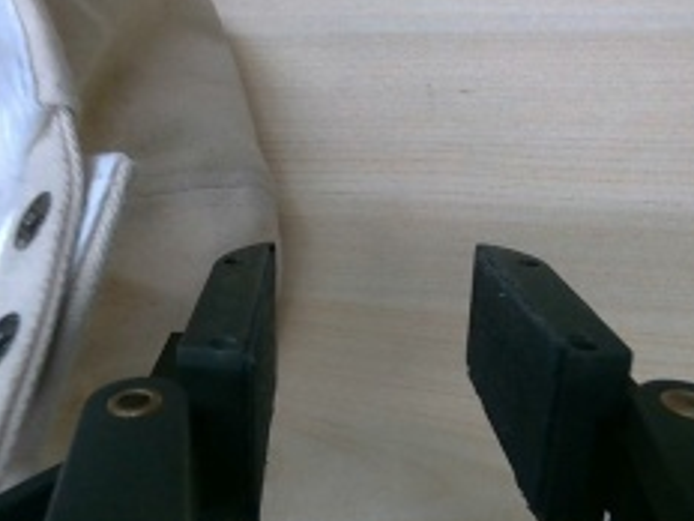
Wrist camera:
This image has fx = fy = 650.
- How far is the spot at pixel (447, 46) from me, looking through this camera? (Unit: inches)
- 7.4 inches
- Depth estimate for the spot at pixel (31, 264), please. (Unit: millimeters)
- 77 millimeters
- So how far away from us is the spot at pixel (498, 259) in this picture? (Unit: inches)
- 3.9 inches
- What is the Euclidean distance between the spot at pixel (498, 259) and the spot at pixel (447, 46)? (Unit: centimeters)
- 11.0 centimeters
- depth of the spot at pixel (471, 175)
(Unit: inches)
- 7.2 inches
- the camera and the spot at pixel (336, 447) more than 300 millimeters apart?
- No
